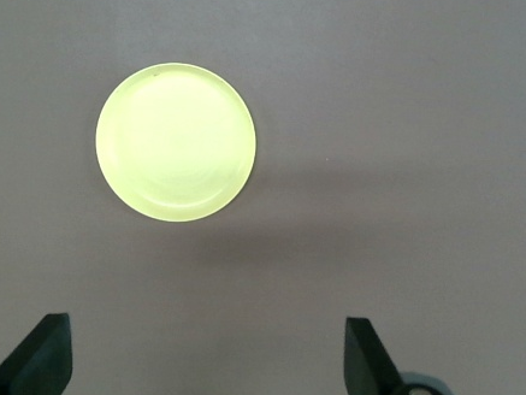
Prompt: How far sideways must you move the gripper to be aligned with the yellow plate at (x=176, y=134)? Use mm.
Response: It's 64 mm left.

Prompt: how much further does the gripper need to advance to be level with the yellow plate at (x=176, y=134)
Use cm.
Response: I'd say 40 cm.

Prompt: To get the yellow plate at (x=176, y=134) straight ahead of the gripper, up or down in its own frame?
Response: It's up.

